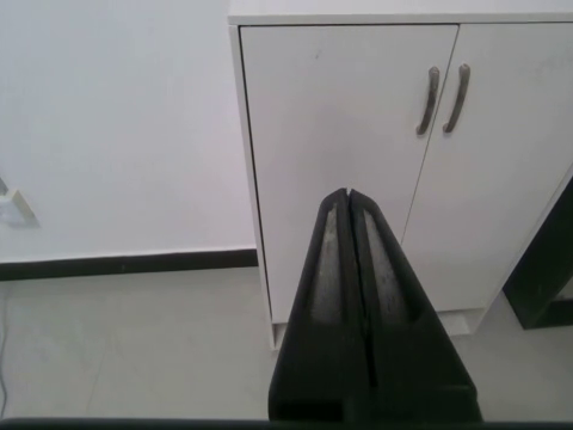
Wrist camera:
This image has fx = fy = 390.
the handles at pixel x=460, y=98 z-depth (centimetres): 54.0
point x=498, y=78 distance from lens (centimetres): 52.9
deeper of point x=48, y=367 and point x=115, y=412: point x=48, y=367
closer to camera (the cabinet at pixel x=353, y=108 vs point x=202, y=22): cabinet at pixel x=353, y=108
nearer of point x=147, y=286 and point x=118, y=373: point x=118, y=373
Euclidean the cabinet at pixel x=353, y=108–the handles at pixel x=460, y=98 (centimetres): 15.4
